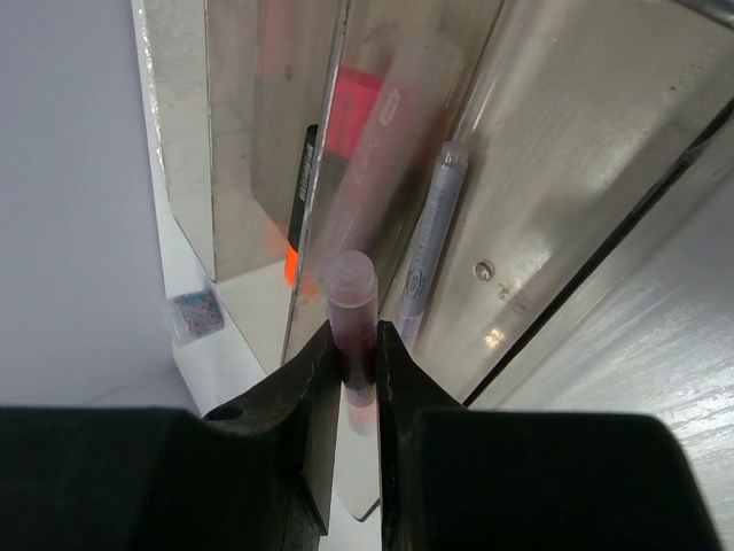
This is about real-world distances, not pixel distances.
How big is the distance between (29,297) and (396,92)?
713 mm

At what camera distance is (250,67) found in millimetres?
191

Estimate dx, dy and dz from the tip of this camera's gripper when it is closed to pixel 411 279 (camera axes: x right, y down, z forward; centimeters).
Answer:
(2.0, -1.6, 4.8)

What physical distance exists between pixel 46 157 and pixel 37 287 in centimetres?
23.7

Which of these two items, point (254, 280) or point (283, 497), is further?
point (254, 280)

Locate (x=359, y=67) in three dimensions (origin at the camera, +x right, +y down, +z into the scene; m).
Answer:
(-0.007, -0.084, 0.184)

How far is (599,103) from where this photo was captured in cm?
12.1

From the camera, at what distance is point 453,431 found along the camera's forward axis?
0.034 metres

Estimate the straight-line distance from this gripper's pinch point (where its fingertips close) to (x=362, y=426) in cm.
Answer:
4.3

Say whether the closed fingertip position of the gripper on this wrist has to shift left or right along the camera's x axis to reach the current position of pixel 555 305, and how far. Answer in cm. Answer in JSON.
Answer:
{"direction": "right", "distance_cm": 6.7}

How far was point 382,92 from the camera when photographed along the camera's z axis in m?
0.166

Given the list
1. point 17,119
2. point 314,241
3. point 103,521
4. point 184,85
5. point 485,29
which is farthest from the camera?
point 17,119

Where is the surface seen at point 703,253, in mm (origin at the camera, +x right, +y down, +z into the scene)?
(84, -5, 114)

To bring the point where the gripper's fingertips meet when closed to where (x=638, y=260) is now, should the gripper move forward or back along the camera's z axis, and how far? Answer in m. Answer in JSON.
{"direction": "back", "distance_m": 0.022}

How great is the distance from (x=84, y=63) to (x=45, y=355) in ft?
1.814

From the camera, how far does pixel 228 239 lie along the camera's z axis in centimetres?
25.3

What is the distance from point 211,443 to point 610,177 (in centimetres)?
12.4

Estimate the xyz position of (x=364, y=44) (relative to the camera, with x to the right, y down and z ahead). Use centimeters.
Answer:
(-0.5, -9.3, 18.3)

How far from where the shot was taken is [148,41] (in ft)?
0.735

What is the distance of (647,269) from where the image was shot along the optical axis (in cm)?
12.6

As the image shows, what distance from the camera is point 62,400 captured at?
3.000ft

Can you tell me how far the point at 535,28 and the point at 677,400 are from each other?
116 mm

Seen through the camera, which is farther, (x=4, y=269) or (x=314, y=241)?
(x=4, y=269)

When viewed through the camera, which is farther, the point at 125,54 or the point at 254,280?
the point at 125,54

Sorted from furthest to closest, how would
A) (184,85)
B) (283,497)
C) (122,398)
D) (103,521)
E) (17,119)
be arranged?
(122,398) → (17,119) → (184,85) → (283,497) → (103,521)

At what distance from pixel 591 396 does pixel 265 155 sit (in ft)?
0.600

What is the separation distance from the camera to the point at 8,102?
0.437m
